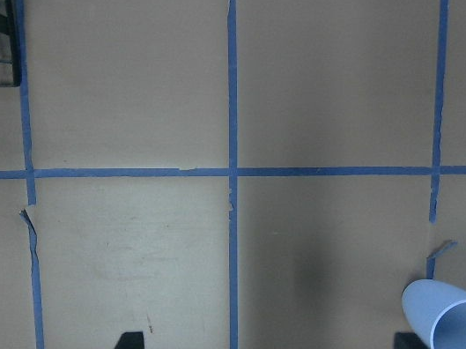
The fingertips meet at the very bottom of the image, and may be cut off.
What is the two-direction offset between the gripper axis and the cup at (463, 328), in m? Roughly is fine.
Right 0.24m; down 0.12m.
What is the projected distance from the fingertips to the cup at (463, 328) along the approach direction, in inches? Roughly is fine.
About 11in.
